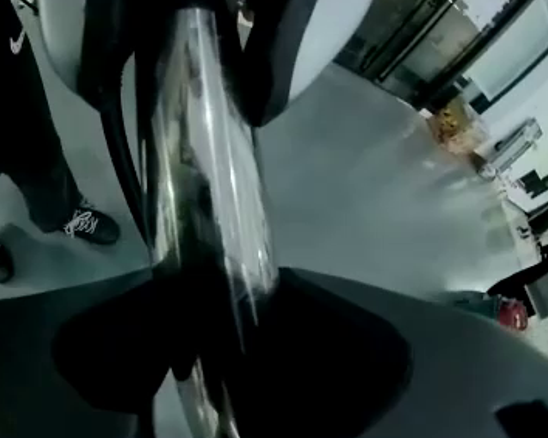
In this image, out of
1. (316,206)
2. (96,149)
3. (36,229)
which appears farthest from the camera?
(316,206)

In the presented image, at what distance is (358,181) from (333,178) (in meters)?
0.207

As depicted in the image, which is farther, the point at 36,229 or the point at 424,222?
the point at 424,222

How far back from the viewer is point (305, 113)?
140.9 cm

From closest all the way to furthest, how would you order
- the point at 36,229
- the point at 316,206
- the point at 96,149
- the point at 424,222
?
the point at 36,229 → the point at 96,149 → the point at 316,206 → the point at 424,222

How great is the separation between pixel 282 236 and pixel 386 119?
5.546 feet

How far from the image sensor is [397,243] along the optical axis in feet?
4.559

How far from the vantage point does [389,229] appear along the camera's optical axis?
4.582 ft

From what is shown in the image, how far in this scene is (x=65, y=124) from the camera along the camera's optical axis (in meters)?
0.670

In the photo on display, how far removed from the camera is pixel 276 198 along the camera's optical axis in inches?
42.13

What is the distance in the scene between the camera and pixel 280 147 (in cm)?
119.4

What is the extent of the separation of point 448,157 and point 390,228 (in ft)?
6.192

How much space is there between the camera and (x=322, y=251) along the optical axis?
1097mm

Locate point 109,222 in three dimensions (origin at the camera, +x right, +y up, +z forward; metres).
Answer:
(-0.556, -0.037, 0.694)

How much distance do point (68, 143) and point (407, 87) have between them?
10.068ft

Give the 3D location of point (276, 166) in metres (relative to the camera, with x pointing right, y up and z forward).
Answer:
(0.015, 0.255, 1.134)

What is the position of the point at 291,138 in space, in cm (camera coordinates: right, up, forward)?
(10.8, 44.4, 126.4)

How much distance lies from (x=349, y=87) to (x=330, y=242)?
5.054 ft

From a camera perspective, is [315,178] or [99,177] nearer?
[99,177]

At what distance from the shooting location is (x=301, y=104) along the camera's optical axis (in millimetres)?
1428

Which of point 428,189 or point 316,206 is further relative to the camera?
point 428,189

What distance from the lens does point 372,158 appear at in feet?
5.222

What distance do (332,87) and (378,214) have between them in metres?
1.104
